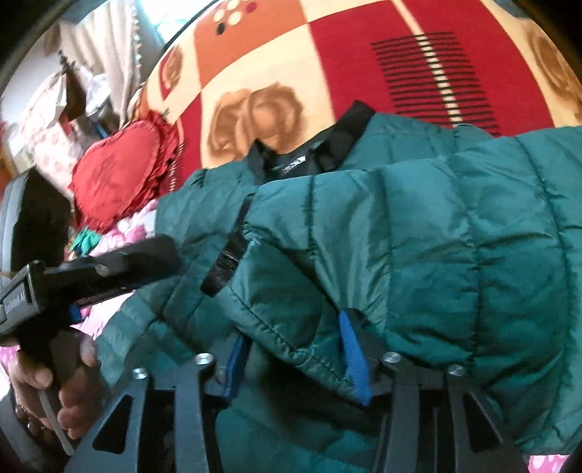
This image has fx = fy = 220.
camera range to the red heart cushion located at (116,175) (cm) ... 46
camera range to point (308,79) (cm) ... 22
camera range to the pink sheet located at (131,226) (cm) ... 46
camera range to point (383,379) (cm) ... 6
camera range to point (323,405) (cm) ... 10
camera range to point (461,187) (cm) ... 9
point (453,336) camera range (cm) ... 8
